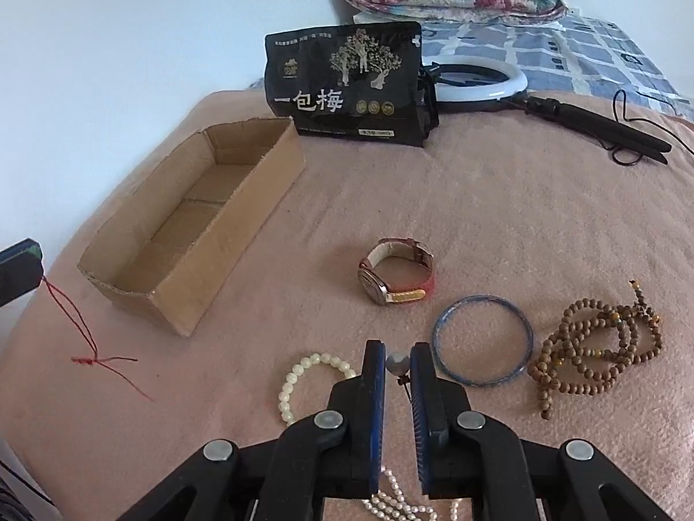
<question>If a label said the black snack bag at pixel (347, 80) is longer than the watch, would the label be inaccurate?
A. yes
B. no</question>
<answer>B</answer>
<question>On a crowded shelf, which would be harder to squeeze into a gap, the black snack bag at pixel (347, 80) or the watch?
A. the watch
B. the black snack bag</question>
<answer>B</answer>
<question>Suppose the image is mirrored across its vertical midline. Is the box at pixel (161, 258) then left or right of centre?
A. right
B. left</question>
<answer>A</answer>
